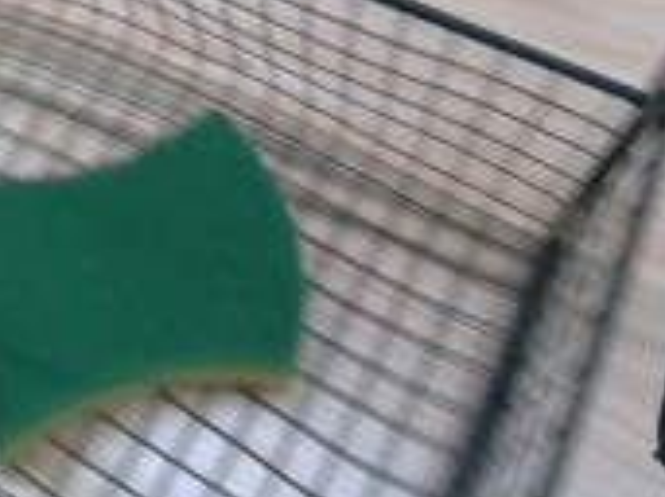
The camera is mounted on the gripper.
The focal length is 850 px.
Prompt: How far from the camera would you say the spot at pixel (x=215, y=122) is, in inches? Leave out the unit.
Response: 9.3

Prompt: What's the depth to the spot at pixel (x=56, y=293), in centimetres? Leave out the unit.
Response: 21.6

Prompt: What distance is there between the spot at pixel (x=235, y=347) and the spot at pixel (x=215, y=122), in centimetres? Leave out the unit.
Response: 6.6

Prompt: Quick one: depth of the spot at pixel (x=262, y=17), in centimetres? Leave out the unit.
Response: 28.7

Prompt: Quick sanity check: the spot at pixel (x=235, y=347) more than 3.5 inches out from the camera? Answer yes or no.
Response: yes

